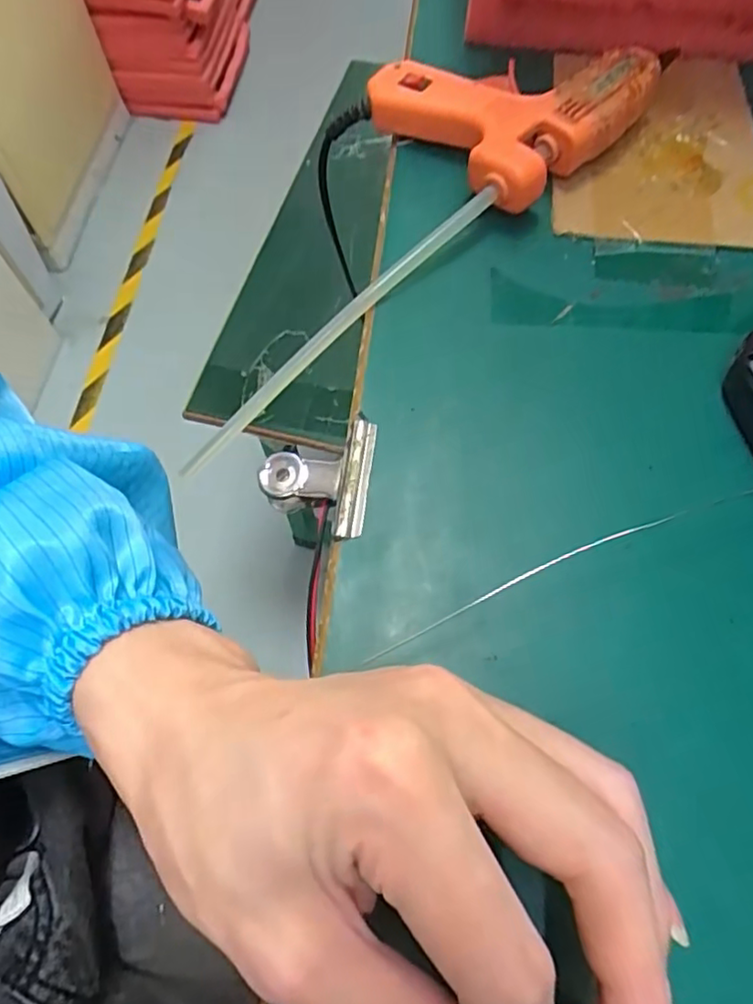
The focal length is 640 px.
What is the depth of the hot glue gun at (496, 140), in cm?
32.1
